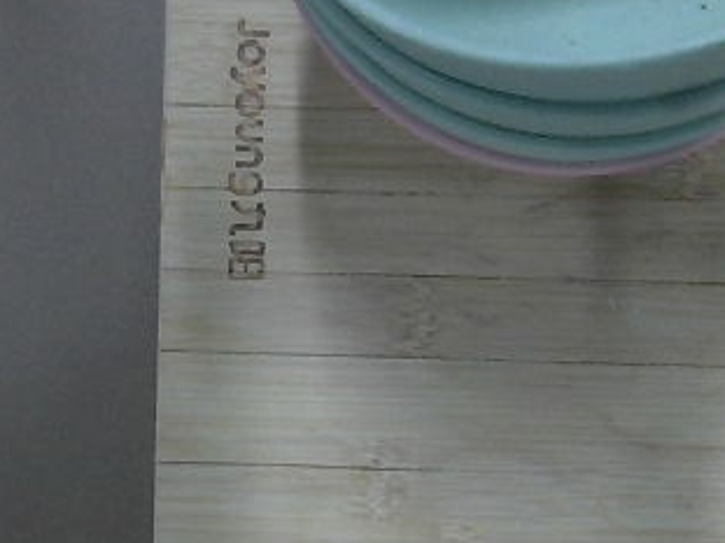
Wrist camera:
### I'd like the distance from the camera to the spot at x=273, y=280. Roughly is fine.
0.30 m

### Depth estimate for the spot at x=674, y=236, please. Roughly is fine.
0.30 m

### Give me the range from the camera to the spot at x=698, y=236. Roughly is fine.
0.30 m

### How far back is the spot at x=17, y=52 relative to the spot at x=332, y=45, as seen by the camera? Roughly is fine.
0.09 m

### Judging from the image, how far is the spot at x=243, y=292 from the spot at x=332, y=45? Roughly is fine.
0.09 m

